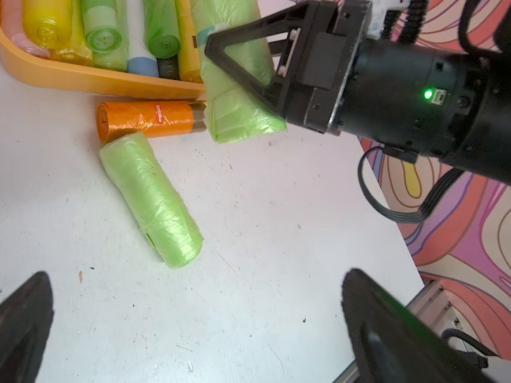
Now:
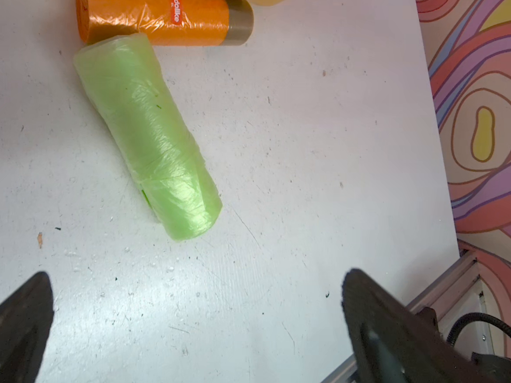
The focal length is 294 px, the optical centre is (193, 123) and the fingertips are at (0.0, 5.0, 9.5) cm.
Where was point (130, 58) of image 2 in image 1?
[135, 146]
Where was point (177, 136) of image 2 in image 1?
[168, 192]
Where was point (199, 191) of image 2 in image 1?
[185, 227]
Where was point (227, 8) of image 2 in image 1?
[191, 109]
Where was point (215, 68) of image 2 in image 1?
[189, 148]
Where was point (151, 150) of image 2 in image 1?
[151, 203]
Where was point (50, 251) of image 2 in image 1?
[87, 284]
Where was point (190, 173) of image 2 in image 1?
[178, 215]
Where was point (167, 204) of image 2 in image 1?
[164, 238]
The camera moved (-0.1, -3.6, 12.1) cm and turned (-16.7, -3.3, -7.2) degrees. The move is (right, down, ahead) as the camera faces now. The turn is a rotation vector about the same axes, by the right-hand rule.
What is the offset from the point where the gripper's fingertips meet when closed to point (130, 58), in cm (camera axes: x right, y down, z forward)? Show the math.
Same point in image 1: (135, 146)
Lens distortion: small
Without the rotation = (135, 146) rotated by (16.7, 3.3, 7.2) degrees = (154, 53)
Shift in x = 154 - 130 = 24 px
Pixels from centre = 154 - 193 = -39 px
Depth = (focal length * move right - pixels from centre * move ahead) / shift = (294 * (-0.1) - (-39) * 12.1) / 24 = (-29.4 - (-471.9)) / 24 = 442.5 / 24 = 18.4 cm
Right of the camera ~ -4.0 cm
Down from the camera ~ -3.8 cm
Offset = (right, down, depth) - fingertips = (-4.0, -3.8, 18.4) - (0.0, 5.0, 9.5) = (-4.0, -8.8, 8.9) cm
If I closed now, would that point be between the fingertips? no
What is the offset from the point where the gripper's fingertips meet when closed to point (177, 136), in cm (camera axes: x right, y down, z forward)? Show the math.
Same point in image 1: (168, 192)
Lens distortion: small, but non-square pixels can throw off triangulation
Depth by eye ~ 20.4 cm
Right of the camera = (x - centre x) * depth / focal length = (177 - 193) * 20.4 / 294 = -1.1 cm
Down from the camera = (y - centre y) * depth / focal length = (136 - 123) * 20.4 / 294 = 0.9 cm
Offset = (right, down, depth) - fingertips = (-1.1, 0.9, 20.4) - (0.0, 5.0, 9.5) = (-1.1, -4.1, 10.9) cm
If I closed now, would that point be between the fingertips? no
